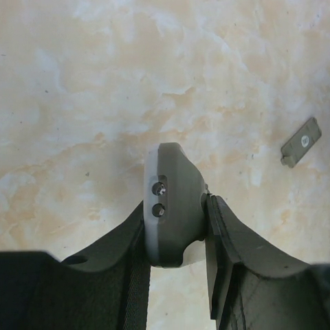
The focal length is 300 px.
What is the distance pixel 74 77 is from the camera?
0.191 metres

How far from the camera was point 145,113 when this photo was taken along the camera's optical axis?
0.214 meters

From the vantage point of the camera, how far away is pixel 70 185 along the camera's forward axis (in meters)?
0.195

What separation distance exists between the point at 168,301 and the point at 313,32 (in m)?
0.282

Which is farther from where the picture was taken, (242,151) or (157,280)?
(242,151)

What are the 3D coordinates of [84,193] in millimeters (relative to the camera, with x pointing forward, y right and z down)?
(200, -53, 19)

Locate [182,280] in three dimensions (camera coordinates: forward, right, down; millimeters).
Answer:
(237, 14, 92)

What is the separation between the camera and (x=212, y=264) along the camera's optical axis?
0.357 ft

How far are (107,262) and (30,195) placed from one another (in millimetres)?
130

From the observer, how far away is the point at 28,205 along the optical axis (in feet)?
0.609

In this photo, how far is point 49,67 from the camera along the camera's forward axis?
18.5 centimetres

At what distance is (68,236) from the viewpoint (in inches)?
7.75

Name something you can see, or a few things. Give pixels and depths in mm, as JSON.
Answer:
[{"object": "battery cover", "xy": [301, 142], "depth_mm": 285}]

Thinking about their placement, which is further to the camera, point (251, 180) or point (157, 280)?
point (251, 180)

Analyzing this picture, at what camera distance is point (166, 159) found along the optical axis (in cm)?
10.9

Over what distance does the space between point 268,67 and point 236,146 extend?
3.15 inches

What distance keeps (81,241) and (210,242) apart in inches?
4.52

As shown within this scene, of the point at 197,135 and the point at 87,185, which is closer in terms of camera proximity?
the point at 87,185
